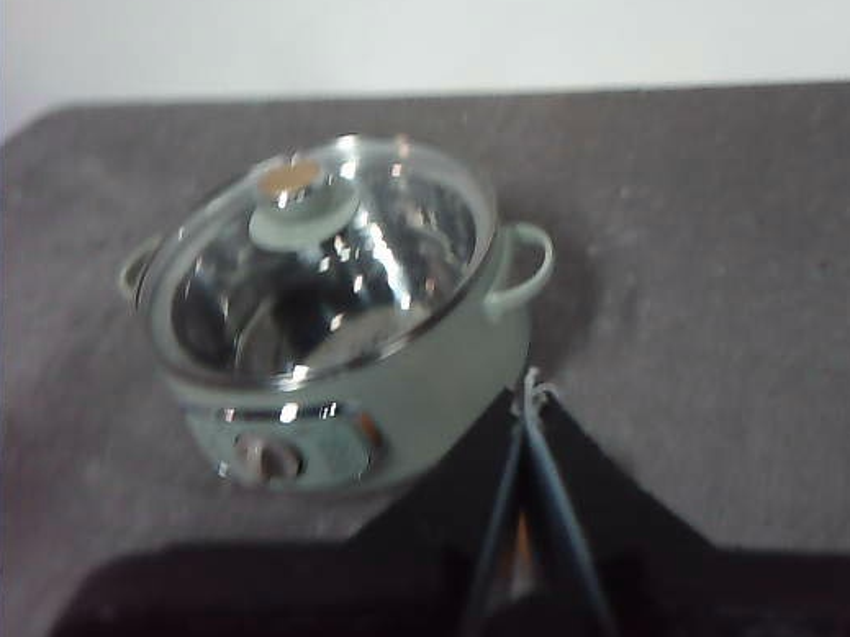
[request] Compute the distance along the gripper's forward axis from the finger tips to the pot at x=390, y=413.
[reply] approx. 10 inches
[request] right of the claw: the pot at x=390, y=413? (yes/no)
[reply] no
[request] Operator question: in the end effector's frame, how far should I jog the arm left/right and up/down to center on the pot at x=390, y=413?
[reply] left by 3 inches / down by 6 inches
